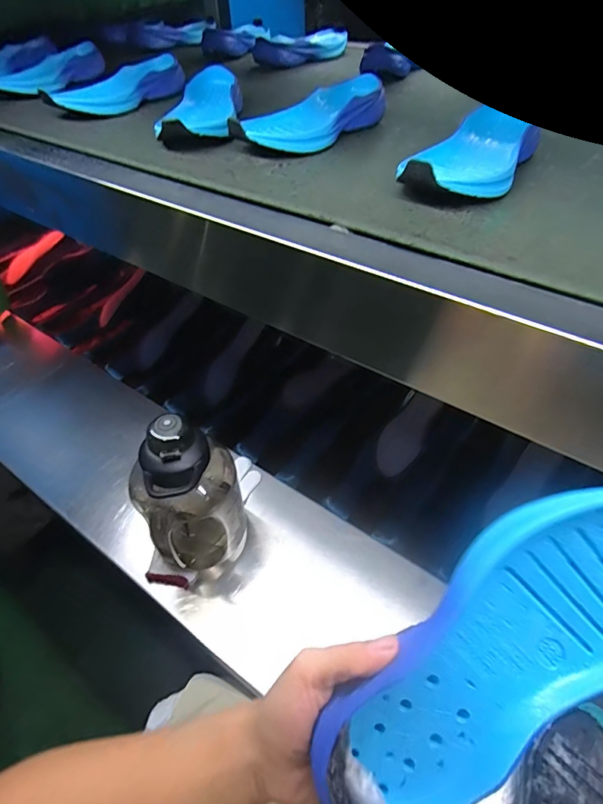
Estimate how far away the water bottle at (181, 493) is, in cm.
53.8
